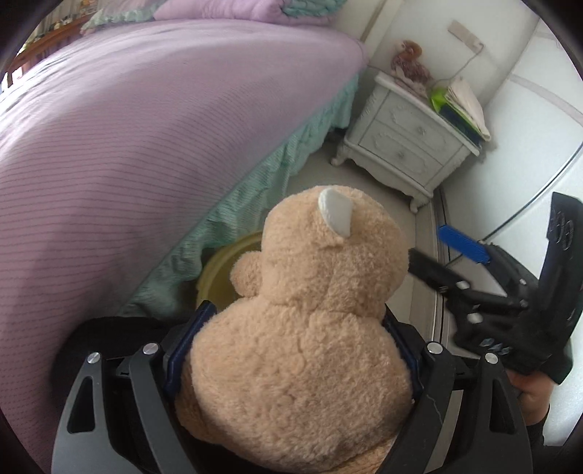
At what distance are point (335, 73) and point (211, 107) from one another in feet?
1.375

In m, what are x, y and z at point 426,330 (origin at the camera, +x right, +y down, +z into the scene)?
(0.418, 0.274, 0.572)

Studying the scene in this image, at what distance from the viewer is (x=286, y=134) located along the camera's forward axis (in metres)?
0.357

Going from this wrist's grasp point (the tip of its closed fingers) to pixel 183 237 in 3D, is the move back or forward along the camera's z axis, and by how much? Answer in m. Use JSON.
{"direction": "forward", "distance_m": 0.088}

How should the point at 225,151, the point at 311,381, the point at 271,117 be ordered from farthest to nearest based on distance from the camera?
1. the point at 271,117
2. the point at 225,151
3. the point at 311,381

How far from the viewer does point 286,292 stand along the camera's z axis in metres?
0.073

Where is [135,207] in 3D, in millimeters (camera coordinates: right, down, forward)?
(-102, -23, 117)

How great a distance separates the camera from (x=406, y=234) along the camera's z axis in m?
0.879

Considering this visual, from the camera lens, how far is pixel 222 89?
16.4 centimetres

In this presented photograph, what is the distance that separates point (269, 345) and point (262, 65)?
11.58 inches

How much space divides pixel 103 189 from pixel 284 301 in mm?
119

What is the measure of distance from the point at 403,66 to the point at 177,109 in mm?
1036

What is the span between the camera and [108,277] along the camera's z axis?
10.9 centimetres

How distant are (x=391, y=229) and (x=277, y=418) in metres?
0.078

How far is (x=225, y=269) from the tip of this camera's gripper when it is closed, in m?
0.234

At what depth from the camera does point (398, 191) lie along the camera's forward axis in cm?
102.2

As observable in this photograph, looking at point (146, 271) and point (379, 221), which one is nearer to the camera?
point (379, 221)

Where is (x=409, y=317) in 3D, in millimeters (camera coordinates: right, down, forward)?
(412, 260, 680)

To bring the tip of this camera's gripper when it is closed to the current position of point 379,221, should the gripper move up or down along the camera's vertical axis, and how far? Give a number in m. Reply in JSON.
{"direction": "up", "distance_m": 0.043}

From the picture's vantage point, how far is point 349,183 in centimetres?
92.9

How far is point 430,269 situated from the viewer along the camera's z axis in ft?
0.401

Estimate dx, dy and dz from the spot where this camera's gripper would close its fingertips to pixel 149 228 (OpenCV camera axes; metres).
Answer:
(-0.105, -0.046, 0.009)

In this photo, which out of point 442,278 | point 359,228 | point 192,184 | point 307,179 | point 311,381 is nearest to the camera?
point 311,381

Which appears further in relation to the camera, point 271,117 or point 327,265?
point 271,117

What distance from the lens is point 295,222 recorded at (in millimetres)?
79

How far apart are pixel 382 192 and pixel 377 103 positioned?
0.420m

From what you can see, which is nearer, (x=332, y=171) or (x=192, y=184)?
(x=192, y=184)
